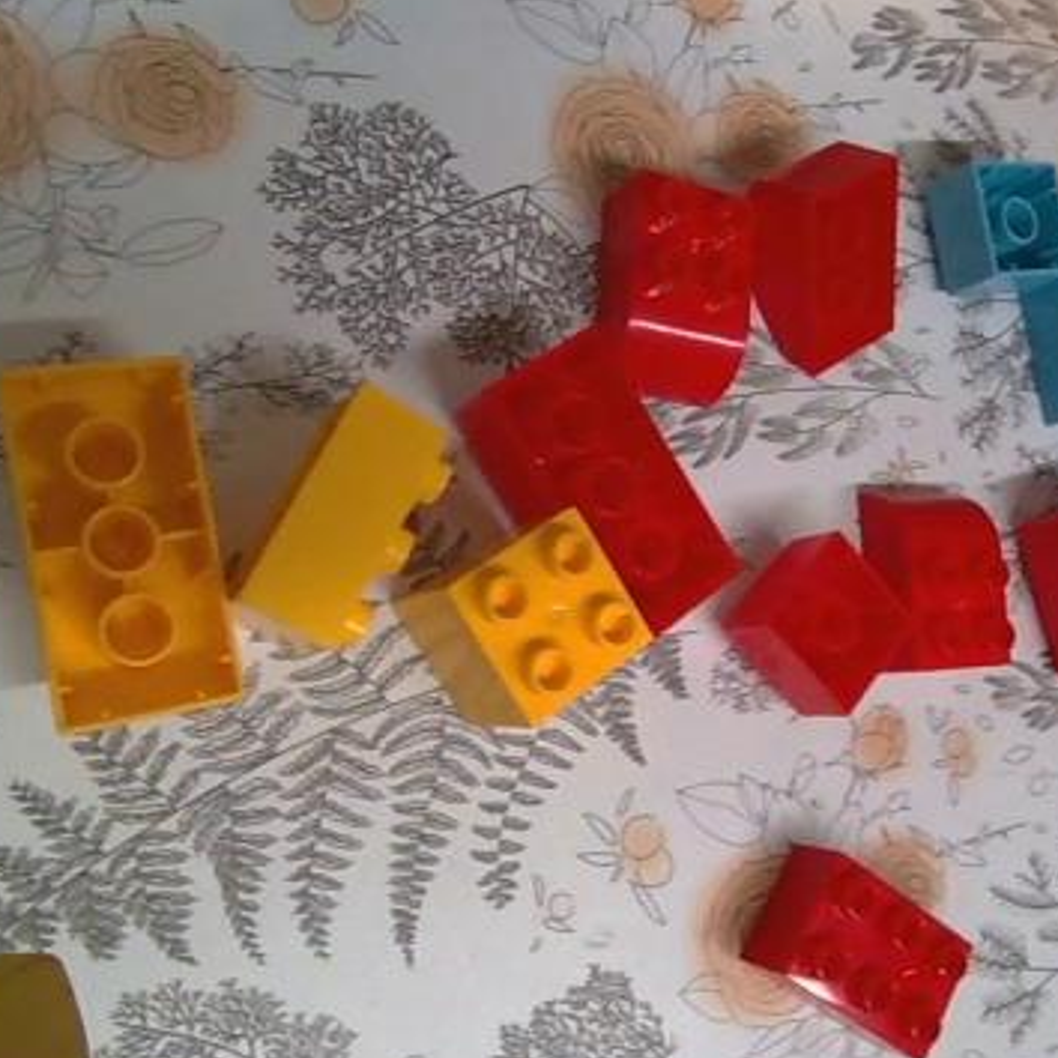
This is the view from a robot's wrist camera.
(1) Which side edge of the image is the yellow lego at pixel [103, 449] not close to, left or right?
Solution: Right.
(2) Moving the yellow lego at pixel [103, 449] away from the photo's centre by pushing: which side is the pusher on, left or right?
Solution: Right.
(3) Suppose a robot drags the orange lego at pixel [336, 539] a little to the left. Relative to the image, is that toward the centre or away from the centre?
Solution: Away from the centre.
